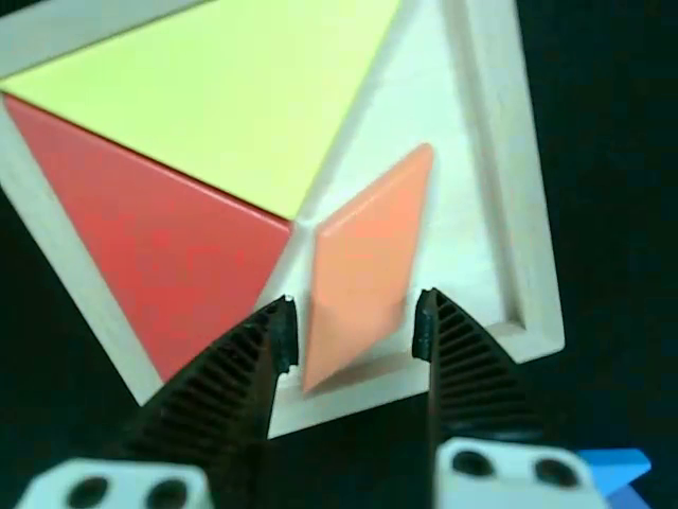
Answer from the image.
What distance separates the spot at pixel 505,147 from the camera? 12.6 centimetres.
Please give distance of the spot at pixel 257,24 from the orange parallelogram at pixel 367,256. 6.3 centimetres.
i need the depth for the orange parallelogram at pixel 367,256 13.3 centimetres.
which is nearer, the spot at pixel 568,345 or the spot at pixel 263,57 The spot at pixel 263,57.
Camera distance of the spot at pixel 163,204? 12.2 centimetres.
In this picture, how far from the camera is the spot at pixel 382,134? 12.3 centimetres.
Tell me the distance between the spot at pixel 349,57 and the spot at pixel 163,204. 5.9 centimetres.
